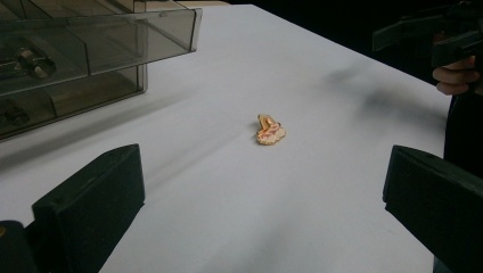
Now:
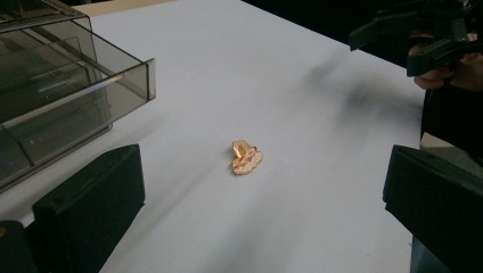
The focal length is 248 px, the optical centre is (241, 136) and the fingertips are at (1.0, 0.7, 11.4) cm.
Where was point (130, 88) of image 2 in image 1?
[171, 38]
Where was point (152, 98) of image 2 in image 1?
[193, 50]
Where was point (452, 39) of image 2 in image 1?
[479, 31]
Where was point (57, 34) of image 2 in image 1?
out of view
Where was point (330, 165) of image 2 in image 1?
[349, 151]
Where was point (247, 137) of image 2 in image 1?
[271, 114]
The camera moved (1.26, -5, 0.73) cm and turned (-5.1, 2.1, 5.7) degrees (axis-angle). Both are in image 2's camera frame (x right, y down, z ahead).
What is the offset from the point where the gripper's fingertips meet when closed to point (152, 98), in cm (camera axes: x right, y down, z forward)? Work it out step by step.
In image 1: (193, 50)
Lens distortion: small
With the camera's turn undone = (193, 50) rotated by (5.1, -2.1, -5.7) degrees = (172, 30)
Disparity in y = 30 - 98 = -68 px
Pixels from centre = 30 - 136 = -106 px
Depth = (focal length * move down - pixels from centre * move ahead) / disparity = (248 * (-5) - (-106) * 0.73) / (-68) = (-1240 - (-77.38)) / (-68) = -1162.62 / (-68) = 17.1 cm
Right of the camera = (x - centre x) * depth / focal length = (152 - 241) * 17.1 / 248 = -6.1 cm
Down from the camera = (y - centre y) * depth / focal length = (98 - 136) * 17.1 / 248 = -2.6 cm
From the fingertips = (right, down, depth) - fingertips = (-6.1, -2.6, 17.1) - (1.0, 0.7, 11.4) = (-7.1, -3.3, 5.7) cm
Would closing now pinch that exact spot? no
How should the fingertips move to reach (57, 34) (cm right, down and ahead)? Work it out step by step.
In image 1: out of view, so can't triangulate
Estimated depth: about 15.6 cm
Right of the camera: about -11.7 cm
Down from the camera: about -6.5 cm
From the fingertips = (right, down, depth) - fingertips = (-11.7, -6.5, 15.6) - (1.0, 0.7, 11.4) = (-12.7, -7.2, 4.2) cm
Would closing now pinch that exact spot? no
